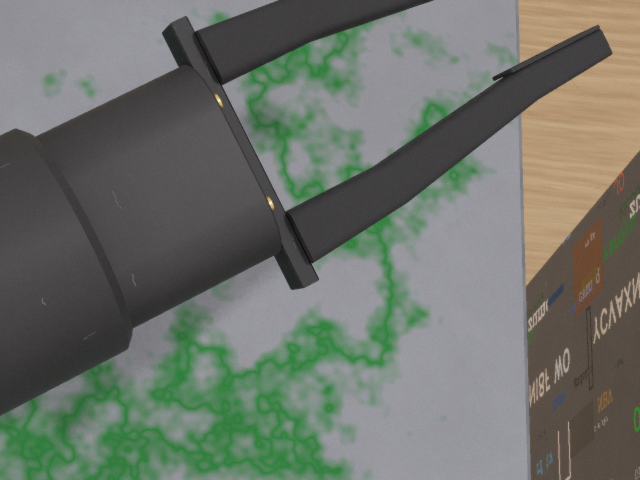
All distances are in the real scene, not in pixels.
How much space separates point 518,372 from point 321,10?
230 millimetres

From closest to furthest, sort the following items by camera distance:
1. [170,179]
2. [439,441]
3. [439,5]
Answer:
1. [170,179]
2. [439,441]
3. [439,5]

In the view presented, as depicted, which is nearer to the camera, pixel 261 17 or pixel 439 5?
pixel 261 17

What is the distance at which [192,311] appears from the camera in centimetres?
73.0

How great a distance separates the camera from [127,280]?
0.542 meters

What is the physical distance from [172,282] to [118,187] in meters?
0.032

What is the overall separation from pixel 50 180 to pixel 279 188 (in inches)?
9.46

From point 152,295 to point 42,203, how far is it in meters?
0.046

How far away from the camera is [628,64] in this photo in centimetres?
169.8

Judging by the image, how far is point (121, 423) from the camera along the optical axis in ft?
2.318

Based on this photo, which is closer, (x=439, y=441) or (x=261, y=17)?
(x=261, y=17)

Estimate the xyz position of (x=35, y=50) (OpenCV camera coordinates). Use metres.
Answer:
(-0.115, -0.077, 0.760)

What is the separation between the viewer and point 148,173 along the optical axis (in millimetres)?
545

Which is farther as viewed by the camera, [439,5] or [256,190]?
[439,5]

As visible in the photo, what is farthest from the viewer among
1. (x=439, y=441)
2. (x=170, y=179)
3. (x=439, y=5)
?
(x=439, y=5)

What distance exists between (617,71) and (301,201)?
98.4 centimetres

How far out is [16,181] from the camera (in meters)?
0.526

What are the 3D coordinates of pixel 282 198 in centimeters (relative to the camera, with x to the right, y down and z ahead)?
(-1.5, -1.7, 75.7)

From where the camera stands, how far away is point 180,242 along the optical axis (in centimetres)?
54.6

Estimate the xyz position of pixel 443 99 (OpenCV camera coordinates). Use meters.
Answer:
(0.052, -0.059, 0.790)

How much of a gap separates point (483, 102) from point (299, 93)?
0.204 meters

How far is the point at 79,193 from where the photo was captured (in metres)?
0.540

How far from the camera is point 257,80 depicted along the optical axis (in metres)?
0.775
